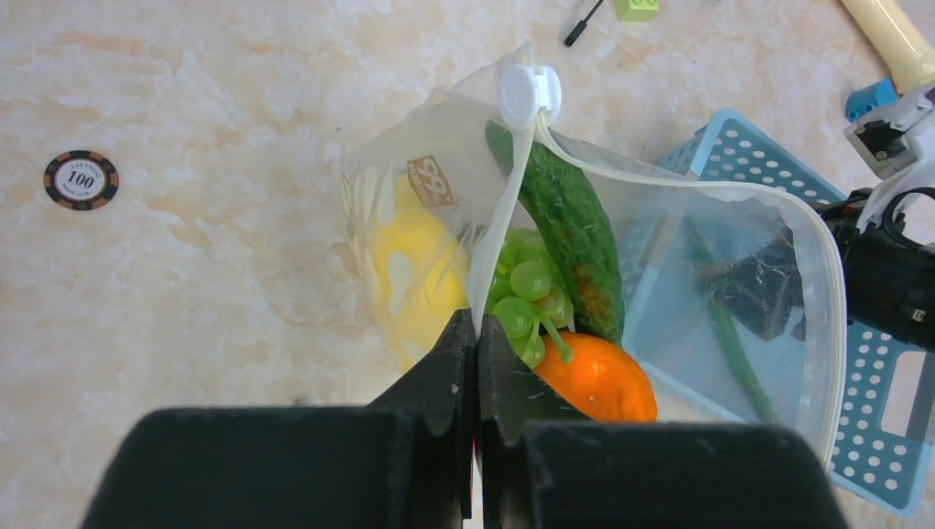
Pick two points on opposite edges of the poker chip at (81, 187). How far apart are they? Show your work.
Real size ≈ 3.9 cm
Edges: (81, 150), (81, 209)
Size in the image = 209 - 150 = 59 px
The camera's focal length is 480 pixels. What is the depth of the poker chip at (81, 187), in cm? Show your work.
Distance = focal length * real size / size in the image = 480 * 3.9 / 59 = 31.7 cm
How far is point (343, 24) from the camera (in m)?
0.370
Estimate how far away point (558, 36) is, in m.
0.425
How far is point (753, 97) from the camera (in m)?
0.483
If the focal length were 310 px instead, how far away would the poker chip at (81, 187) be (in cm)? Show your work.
Distance = focal length * real size / size in the image = 310 * 3.9 / 59 = 20.5 cm
